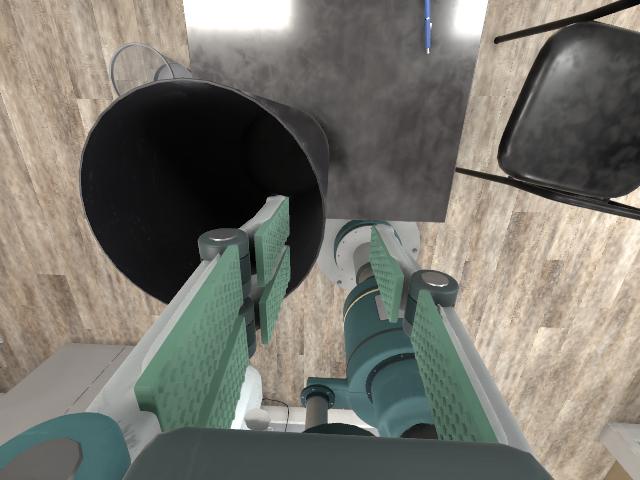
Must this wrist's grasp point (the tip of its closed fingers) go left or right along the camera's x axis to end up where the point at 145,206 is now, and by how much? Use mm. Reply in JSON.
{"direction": "left", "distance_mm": 195}

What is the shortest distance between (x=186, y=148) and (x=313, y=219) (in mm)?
195

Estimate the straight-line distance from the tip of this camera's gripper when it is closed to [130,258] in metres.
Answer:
0.211

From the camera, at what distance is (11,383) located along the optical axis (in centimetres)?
209.9

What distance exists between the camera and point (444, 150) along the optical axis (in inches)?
26.17

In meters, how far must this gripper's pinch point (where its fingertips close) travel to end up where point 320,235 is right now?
0.087

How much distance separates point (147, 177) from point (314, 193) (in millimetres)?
335

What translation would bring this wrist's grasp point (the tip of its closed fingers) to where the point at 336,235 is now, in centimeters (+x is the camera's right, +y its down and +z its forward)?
(8.1, -3.3, 134.4)

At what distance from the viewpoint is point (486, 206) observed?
4.855 feet

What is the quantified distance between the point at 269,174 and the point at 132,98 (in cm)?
47.8

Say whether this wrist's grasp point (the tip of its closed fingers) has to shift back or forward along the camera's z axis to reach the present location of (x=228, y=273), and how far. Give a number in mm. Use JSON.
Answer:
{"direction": "back", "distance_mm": 75}

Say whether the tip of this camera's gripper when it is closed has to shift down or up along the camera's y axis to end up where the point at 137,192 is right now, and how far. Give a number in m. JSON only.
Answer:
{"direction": "up", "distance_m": 0.059}

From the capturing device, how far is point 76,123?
4.582 feet

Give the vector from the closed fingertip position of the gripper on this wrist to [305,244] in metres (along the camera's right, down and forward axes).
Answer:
(-0.023, -0.004, 0.169)

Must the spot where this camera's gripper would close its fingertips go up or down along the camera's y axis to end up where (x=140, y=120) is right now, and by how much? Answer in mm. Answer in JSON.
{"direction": "up", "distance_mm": 115}

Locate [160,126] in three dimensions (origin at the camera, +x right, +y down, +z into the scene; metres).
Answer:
(-0.163, -0.116, 0.297)

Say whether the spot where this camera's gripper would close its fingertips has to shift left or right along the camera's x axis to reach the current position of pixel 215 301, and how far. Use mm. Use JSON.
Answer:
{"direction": "left", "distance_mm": 38}

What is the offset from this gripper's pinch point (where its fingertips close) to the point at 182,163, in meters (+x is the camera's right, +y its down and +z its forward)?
(-0.191, -0.113, 0.215)

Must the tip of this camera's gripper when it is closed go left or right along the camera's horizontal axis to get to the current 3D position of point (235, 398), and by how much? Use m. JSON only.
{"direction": "left", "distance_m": 0.039}

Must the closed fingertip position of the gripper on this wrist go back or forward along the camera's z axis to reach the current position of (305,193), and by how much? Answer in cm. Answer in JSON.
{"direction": "forward", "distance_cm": 50.7}
